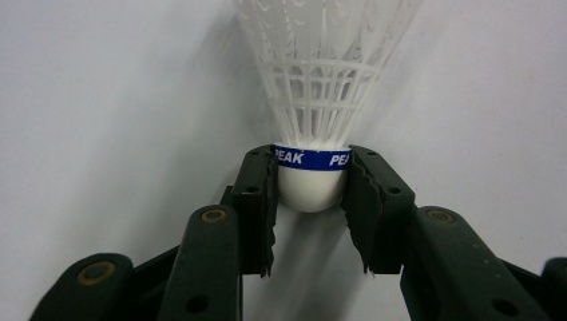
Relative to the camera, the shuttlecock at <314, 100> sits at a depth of 3.1 inches.
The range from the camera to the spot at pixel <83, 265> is 2.3 inches.
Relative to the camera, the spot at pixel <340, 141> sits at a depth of 3.4 inches.
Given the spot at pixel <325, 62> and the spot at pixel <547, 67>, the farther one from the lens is the spot at pixel <547, 67>.
